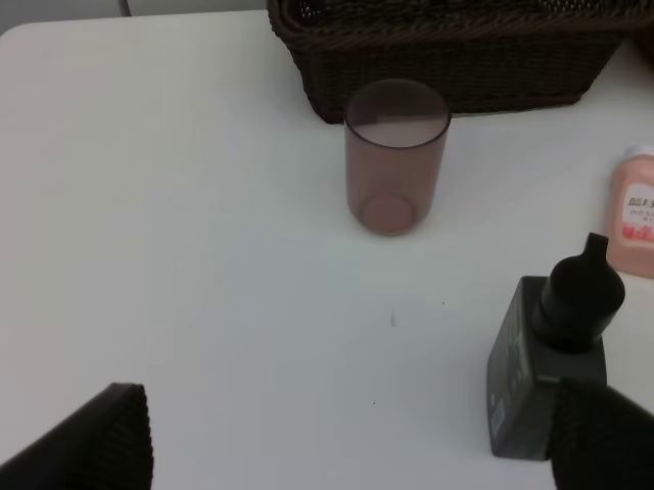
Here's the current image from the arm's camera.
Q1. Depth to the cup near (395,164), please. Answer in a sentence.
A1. Its depth is about 37.5 centimetres.

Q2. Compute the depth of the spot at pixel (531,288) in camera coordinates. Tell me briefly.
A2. Roughly 29.1 centimetres.

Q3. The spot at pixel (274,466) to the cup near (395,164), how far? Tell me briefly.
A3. About 18.7 centimetres, straight-line.

